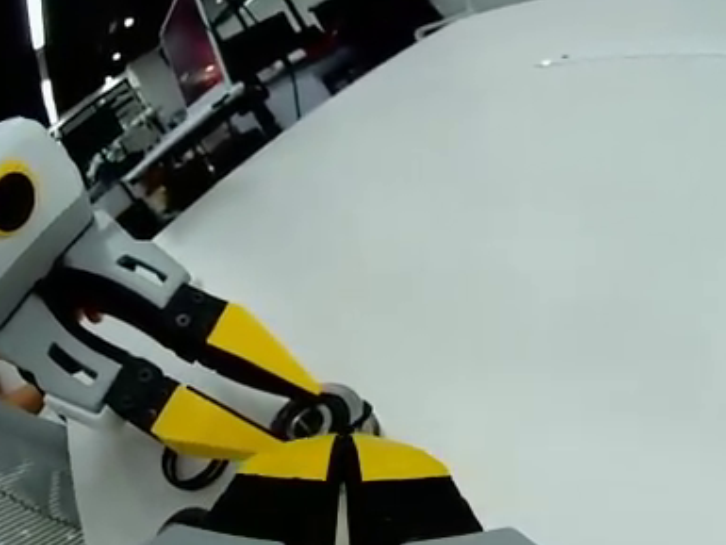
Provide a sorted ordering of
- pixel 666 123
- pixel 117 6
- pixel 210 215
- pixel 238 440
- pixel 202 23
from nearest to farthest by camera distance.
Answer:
pixel 238 440, pixel 666 123, pixel 210 215, pixel 202 23, pixel 117 6

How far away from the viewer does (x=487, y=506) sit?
4.25 inches

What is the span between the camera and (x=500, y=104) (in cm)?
33.2

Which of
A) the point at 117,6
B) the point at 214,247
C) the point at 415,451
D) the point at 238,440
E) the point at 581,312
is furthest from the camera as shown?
the point at 117,6

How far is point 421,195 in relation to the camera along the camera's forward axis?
0.271 metres

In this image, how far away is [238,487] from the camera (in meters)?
0.073

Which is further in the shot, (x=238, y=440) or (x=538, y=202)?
(x=538, y=202)

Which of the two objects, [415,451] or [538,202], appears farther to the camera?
[538,202]

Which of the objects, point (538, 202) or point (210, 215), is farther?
point (210, 215)

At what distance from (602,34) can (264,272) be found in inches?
19.12

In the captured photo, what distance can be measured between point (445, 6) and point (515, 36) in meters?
1.879

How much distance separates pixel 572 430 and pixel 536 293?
67mm

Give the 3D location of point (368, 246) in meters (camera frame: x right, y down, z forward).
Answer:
(0.004, -0.017, 0.253)

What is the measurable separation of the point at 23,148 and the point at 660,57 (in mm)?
476

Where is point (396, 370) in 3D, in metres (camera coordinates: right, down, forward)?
(0.015, 0.043, 0.169)

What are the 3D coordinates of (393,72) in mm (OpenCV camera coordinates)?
(58, -361, 659)

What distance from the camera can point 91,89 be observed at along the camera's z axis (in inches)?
138.49

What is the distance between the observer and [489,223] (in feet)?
0.705

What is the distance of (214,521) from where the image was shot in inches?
2.39

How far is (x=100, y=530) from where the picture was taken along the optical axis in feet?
0.500

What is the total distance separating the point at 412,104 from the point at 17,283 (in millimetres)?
441

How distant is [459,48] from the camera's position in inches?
23.74

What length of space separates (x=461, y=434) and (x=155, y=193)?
3.382m
